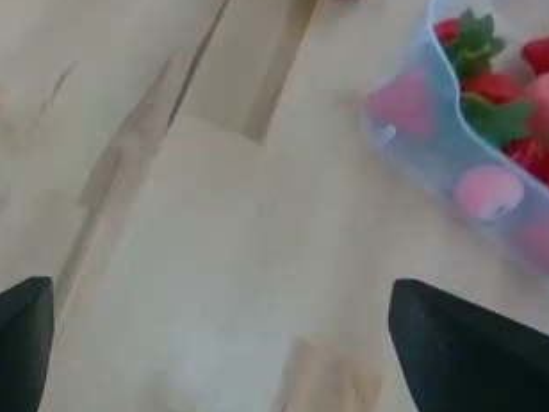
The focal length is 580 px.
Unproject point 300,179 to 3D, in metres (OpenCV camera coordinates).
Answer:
(0.011, -0.013, 0.284)

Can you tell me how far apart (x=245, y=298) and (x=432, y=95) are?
0.390ft

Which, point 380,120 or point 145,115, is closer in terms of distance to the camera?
point 145,115

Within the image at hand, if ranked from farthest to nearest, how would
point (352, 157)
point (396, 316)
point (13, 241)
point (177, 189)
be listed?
point (352, 157)
point (177, 189)
point (13, 241)
point (396, 316)

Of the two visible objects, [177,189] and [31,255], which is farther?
[177,189]

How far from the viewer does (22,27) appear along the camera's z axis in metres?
0.26

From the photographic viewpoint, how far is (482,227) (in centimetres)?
29.8

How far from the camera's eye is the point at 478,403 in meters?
0.09

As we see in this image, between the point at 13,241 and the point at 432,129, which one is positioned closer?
the point at 13,241

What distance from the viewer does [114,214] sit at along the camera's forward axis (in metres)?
0.25

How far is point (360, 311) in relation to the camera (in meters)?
0.27

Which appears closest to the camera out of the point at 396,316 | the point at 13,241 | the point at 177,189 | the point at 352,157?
the point at 396,316

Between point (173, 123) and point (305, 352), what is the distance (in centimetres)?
12.0

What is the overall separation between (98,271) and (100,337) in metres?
0.03

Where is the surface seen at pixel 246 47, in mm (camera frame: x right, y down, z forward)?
(-15, -81, 298)

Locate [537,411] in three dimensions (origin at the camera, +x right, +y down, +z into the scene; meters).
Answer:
(0.032, 0.025, 0.077)

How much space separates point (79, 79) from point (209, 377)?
149mm

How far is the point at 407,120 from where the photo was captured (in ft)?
0.92

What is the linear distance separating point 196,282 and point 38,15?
0.15 m

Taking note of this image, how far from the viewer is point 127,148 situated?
26.0cm

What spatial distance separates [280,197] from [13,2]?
16.1 cm

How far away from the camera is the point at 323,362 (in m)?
0.26

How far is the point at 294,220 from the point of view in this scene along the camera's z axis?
27.6cm
